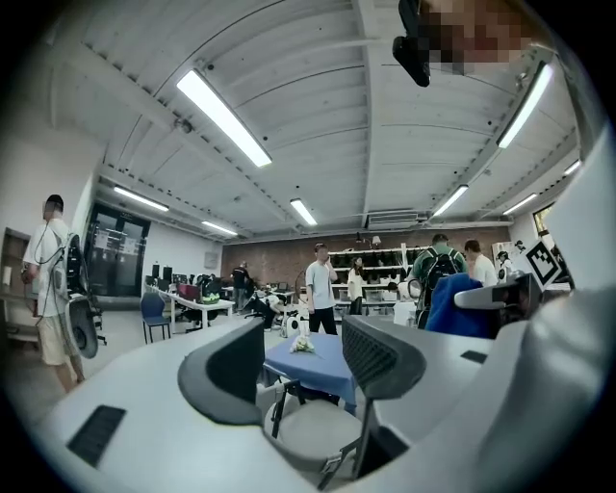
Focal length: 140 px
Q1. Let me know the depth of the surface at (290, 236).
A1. 4.989 meters

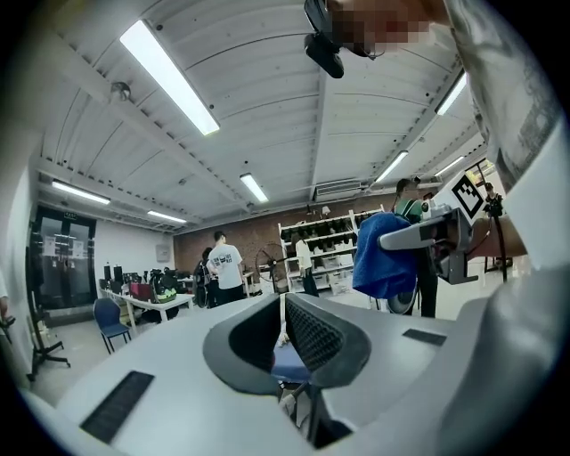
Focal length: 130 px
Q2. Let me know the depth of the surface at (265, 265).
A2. 3.842 meters

